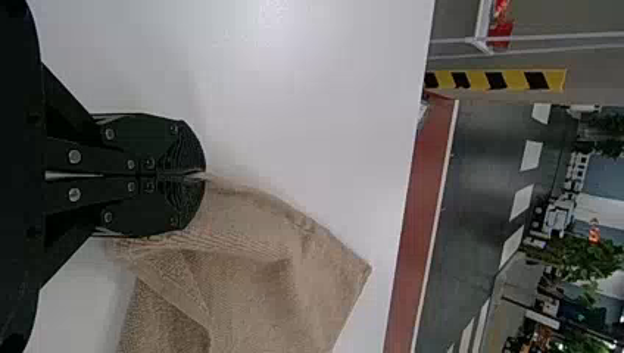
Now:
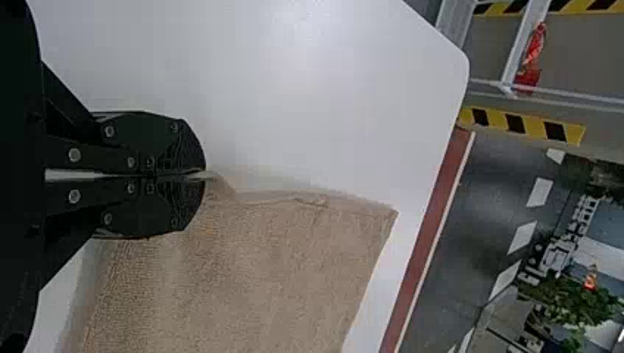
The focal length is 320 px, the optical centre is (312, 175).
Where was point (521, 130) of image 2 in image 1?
[503, 85]
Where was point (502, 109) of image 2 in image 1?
[481, 68]
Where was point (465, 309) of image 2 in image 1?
[477, 280]
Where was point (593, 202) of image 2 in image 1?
[584, 157]
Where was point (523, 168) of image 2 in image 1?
[510, 132]
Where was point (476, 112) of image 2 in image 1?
[455, 75]
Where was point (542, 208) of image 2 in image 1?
[536, 170]
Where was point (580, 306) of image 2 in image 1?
[588, 261]
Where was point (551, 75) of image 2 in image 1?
[523, 25]
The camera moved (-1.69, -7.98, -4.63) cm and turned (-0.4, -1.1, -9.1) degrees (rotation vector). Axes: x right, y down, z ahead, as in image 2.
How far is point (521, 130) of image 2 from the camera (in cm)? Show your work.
Match in image 1: (503, 85)
Lens distortion: small
With the camera's turn undone = (503, 85) rotated by (0.4, 1.1, 9.1) degrees = (524, 114)
Disparity in y = 114 - 130 = -16 px
Pixels from centre = 114 - 175 = -61 px
Depth = (focal length × move down - pixels from centre × move ahead) / disparity = (320 × (-7.98) - (-61) × (-4.63)) / (-16) = (-2553.6 - 282.43) / (-16) = -2836.03 / (-16) = 177.3 cm
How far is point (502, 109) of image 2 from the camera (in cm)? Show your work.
Match in image 1: (481, 68)
Lens distortion: small
With the camera's turn undone = (481, 68) rotated by (0.4, 1.1, 9.1) degrees = (505, 93)
Disparity in y = 93 - 109 = -16 px
Pixels from centre = 93 - 175 = -82 px
Depth = (focal length × move down - pixels from centre × move ahead) / disparity = (320 × (-7.98) - (-82) × (-4.63)) / (-16) = (-2553.6 - 379.66) / (-16) = -2933.26 / (-16) = 183.3 cm
